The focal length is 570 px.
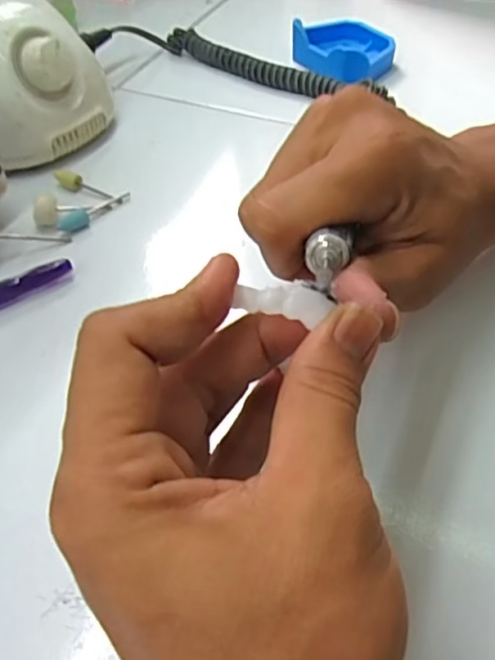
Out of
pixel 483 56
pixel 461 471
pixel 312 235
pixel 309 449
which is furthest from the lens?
pixel 483 56

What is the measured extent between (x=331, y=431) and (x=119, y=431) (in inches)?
2.13

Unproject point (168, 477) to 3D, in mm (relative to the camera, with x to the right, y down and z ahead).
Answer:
(-20, 37, 141)

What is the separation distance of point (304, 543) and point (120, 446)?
4.9 centimetres

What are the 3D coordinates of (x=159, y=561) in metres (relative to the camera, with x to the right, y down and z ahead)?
(-0.020, 0.052, 0.124)

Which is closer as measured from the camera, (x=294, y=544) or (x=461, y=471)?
(x=294, y=544)

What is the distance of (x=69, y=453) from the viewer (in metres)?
0.14

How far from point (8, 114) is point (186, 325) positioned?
267 millimetres

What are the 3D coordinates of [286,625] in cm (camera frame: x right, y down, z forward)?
(0.8, 6.3, 11.7)

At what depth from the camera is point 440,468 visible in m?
0.23

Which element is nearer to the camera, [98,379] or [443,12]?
[98,379]

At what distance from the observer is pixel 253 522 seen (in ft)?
0.43

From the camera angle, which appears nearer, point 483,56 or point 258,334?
point 258,334

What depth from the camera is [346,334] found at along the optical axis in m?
0.17

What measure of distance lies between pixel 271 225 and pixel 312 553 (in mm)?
118

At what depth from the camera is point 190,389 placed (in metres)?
0.17

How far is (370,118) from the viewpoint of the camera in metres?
0.22

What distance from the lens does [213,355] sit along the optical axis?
175mm

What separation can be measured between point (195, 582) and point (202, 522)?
0.01 meters

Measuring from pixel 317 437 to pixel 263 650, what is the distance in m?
0.05

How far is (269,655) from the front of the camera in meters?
0.11

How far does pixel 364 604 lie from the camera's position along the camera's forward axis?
0.12 m

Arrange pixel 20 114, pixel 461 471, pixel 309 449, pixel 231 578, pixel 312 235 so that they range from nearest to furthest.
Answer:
pixel 231 578
pixel 309 449
pixel 312 235
pixel 461 471
pixel 20 114
